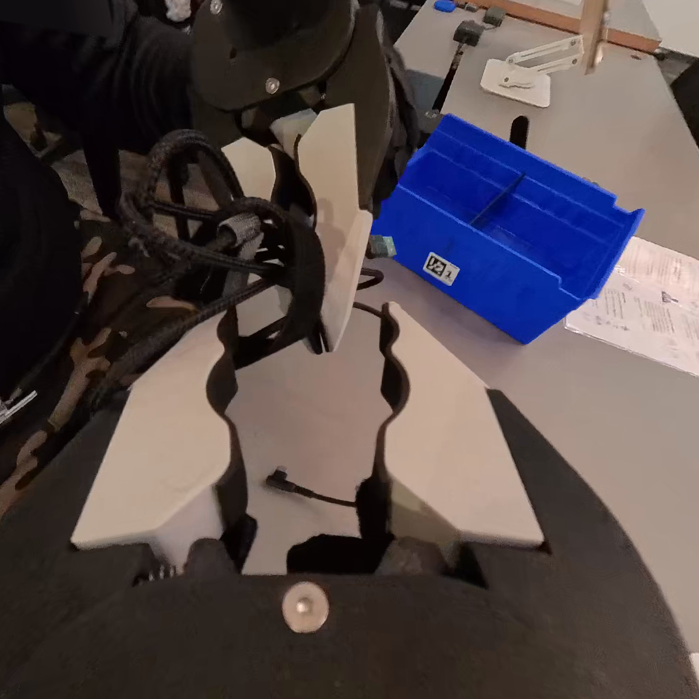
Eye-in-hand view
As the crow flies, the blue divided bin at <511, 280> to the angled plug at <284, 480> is 30.7 cm.
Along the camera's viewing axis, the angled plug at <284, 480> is 31.6 cm out.
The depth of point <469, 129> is 54.9 cm.
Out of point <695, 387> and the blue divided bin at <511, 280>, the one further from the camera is point <695, 387>.
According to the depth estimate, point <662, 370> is 50.0 cm from the camera.
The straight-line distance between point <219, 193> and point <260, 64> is 5.4 cm.
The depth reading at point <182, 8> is 120.0 cm.
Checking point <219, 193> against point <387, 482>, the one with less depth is point <387, 482>.
